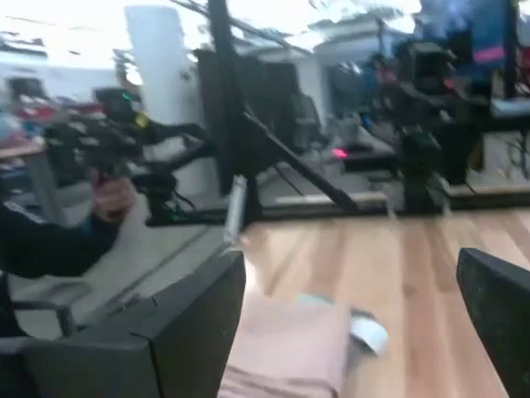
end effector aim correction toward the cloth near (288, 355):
Left: 38 millimetres / down: 191 millimetres.
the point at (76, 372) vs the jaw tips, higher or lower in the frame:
Lower.
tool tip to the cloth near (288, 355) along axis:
162 millimetres.
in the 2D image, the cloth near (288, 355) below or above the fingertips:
Below.
